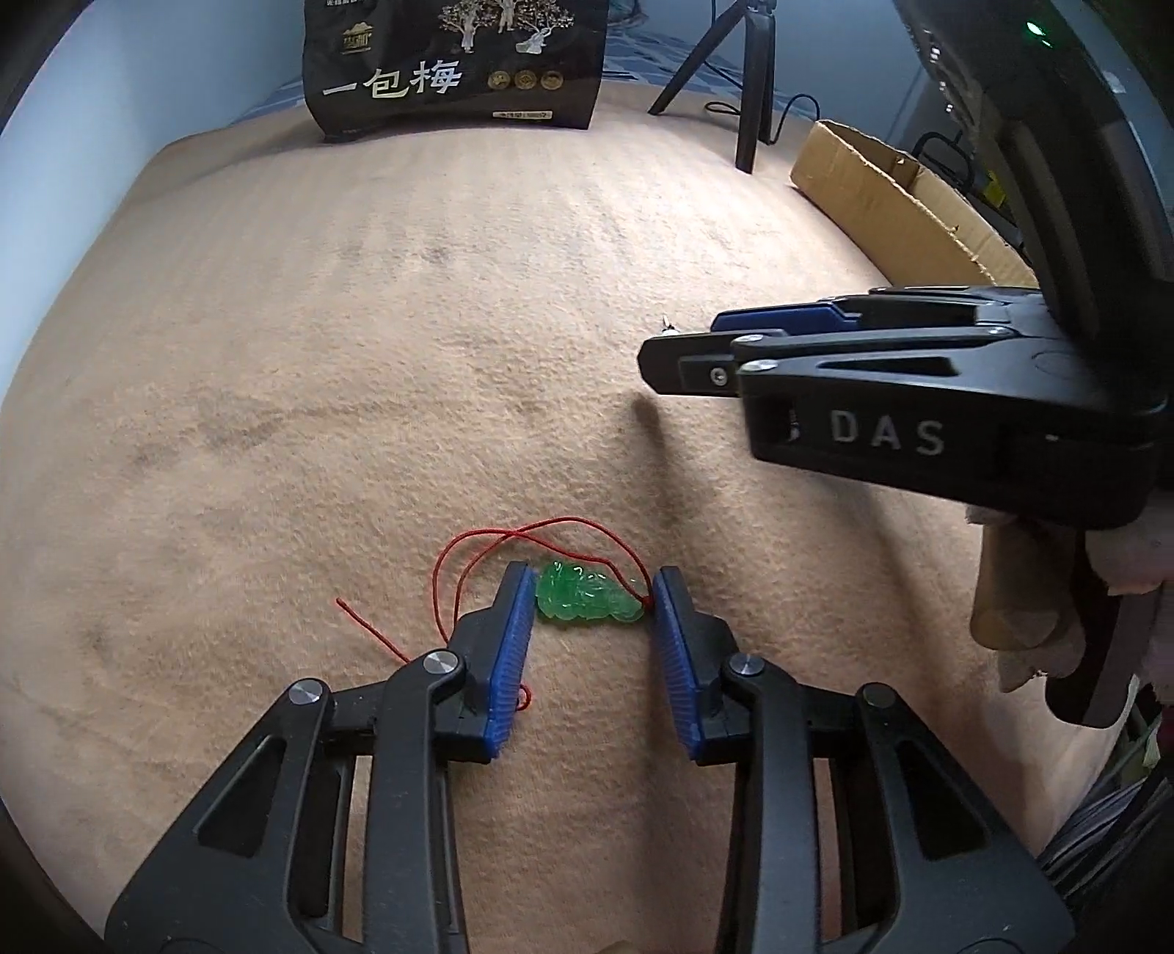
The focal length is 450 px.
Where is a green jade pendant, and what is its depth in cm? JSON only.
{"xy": [572, 591], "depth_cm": 12.2}
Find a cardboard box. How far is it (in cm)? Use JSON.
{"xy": [907, 220], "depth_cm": 19.7}
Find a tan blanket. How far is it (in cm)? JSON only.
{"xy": [312, 362], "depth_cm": 14.6}
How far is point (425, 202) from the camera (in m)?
0.206
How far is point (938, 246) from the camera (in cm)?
18.2
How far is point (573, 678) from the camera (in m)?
0.111
